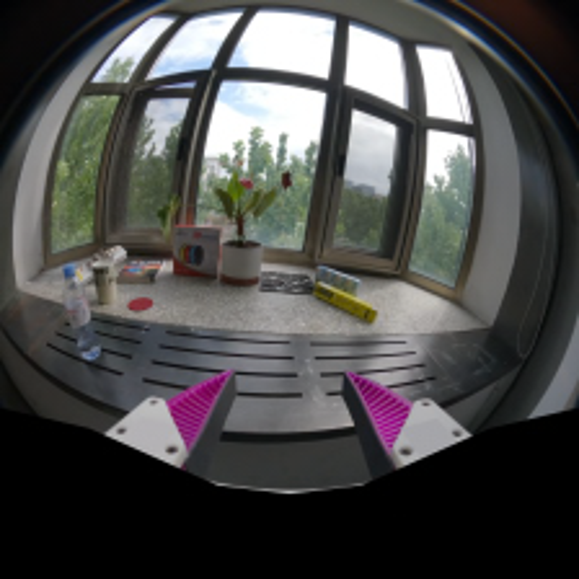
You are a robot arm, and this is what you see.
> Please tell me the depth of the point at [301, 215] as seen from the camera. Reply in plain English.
The camera sees the point at [301, 215] at a depth of 1.224 m.
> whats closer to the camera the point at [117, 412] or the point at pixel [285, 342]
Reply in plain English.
Measured from the camera, the closer of the point at [117, 412] and the point at pixel [285, 342] is the point at [117, 412].
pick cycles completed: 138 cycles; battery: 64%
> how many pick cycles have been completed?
138 cycles
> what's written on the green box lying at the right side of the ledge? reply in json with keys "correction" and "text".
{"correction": "the long box on the right is yellow, not green", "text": "too blurry to read"}
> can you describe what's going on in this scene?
a gripper with two pink ribbed fingers is facing a wide window ledge, with trees and a cloudy sky outside. on the ledge there's a potted plant, a few boxes, a cup and some other small items. a plastic bottle stands on the left, by the dark slotted surface in front of the ledge.
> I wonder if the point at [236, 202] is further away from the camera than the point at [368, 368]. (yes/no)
Yes.
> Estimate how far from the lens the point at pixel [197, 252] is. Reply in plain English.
The point at pixel [197, 252] sits 0.867 m from the camera.
